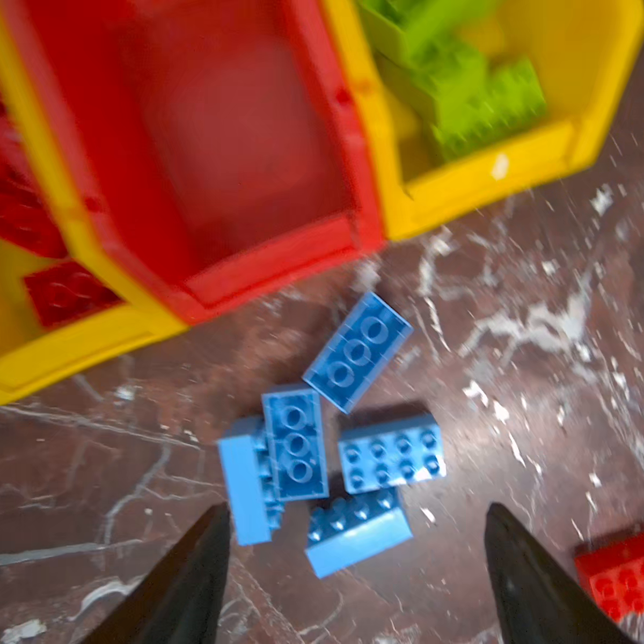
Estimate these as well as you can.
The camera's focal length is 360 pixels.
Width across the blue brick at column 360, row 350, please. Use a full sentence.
Width-wise, the blue brick at column 360, row 350 comes in at 3.5 cm.
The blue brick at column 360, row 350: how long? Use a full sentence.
Taking its longest dimension, the blue brick at column 360, row 350 measures about 6.4 cm.
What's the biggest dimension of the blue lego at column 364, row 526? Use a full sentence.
At its longest, the blue lego at column 364, row 526 measures roughly 6.2 cm.
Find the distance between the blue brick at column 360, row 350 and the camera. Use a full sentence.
The blue brick at column 360, row 350 sits 21.9 cm from the camera.
